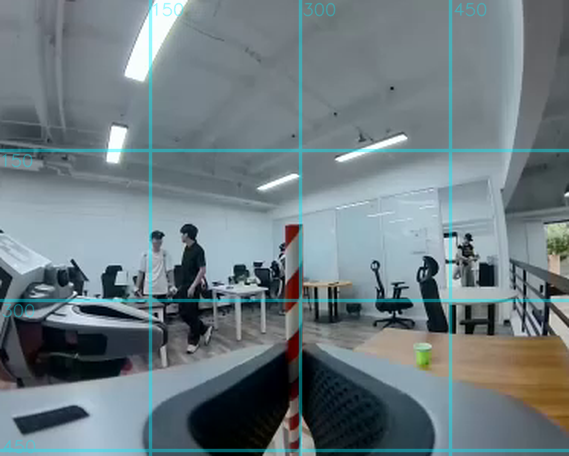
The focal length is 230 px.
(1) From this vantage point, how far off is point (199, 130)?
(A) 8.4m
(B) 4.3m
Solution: B
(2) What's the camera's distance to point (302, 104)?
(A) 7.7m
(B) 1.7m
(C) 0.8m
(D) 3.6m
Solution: D
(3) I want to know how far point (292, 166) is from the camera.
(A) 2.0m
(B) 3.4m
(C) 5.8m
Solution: C
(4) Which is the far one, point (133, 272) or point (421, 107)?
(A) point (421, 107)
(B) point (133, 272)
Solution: B
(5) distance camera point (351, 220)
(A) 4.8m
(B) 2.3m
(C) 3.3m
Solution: A
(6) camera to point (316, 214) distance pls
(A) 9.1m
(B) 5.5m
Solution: B
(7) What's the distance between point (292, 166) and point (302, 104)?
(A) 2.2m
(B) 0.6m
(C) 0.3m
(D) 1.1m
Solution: A
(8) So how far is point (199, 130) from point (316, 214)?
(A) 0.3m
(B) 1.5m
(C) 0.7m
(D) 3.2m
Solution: D
